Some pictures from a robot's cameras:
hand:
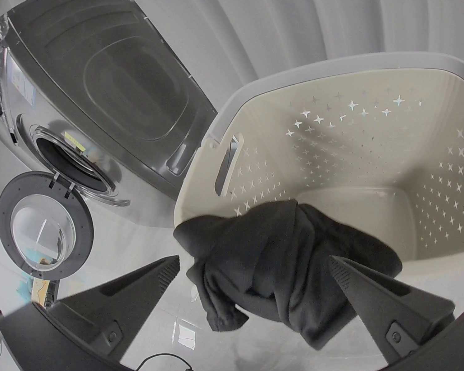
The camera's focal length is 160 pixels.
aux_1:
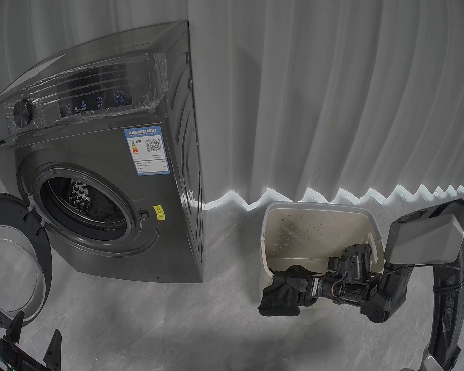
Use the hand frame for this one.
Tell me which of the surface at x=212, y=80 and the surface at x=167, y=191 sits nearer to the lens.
The surface at x=167, y=191, it seems.

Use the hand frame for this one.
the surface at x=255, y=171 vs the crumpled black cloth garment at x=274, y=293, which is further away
The farther one is the surface at x=255, y=171.

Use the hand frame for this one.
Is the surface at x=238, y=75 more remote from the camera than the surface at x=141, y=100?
yep

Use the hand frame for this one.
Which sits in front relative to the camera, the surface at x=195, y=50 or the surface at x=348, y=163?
The surface at x=348, y=163 is closest.

